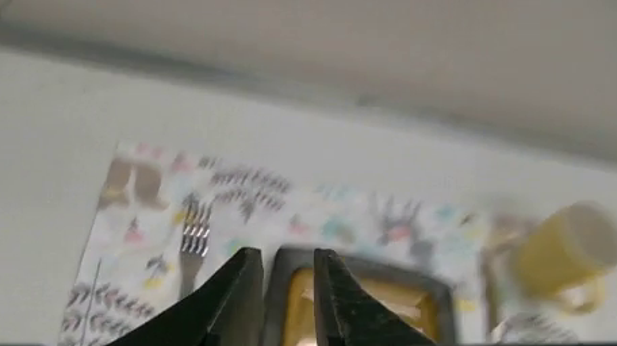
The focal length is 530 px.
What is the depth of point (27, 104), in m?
0.547
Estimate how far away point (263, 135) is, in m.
0.610
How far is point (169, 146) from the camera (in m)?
0.568
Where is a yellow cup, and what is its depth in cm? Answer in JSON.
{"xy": [579, 242], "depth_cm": 55.7}
